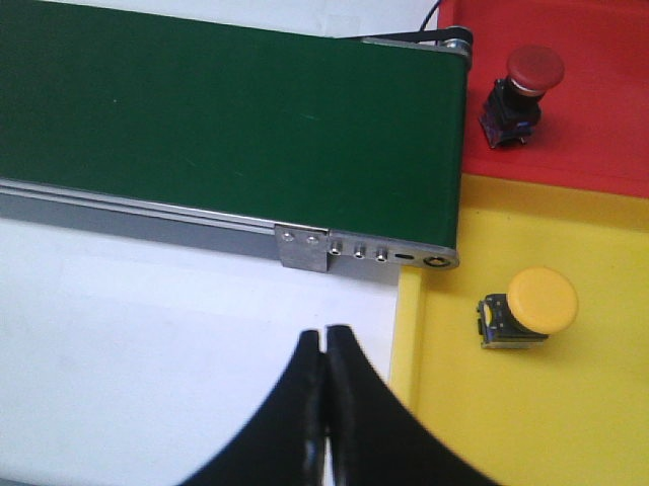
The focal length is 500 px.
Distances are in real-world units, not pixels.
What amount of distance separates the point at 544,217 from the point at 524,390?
0.129 metres

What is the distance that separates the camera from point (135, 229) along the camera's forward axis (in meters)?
0.377

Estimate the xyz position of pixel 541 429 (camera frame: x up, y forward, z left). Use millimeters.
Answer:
(-126, 320, -139)

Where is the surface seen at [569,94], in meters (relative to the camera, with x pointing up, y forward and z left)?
(0.116, 0.427, -0.210)

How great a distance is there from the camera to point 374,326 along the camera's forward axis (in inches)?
13.76

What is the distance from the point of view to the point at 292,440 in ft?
0.233

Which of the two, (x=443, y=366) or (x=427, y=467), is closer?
(x=427, y=467)

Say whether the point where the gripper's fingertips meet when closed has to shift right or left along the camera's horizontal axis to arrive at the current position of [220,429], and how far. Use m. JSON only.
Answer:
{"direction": "left", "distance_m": 0.067}

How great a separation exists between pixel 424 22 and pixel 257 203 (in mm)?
238

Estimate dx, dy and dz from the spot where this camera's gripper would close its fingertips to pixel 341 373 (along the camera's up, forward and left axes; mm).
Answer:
(6, -26, -1)

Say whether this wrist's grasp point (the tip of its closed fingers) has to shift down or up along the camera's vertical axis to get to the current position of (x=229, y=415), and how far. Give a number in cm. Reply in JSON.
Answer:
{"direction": "down", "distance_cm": 8.7}

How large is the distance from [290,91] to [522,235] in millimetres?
200

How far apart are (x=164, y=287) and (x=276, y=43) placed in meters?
0.192

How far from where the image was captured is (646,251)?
368mm

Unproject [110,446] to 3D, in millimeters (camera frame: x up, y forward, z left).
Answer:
(-135, 317, 133)

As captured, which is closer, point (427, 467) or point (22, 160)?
point (427, 467)

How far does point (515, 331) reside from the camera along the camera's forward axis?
0.303 m

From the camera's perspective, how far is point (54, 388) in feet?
1.088

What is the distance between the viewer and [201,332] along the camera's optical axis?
346 millimetres

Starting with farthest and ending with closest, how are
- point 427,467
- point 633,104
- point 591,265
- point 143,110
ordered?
point 633,104 → point 591,265 → point 143,110 → point 427,467

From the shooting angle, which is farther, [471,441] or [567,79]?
[567,79]

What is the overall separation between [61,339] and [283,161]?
19.6 centimetres

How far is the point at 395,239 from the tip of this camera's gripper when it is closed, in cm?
18.9

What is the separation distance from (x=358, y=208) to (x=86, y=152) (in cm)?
17.8

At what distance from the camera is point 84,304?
1.163 feet

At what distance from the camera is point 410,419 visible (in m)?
0.077

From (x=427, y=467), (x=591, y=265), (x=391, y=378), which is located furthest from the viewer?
(x=591, y=265)
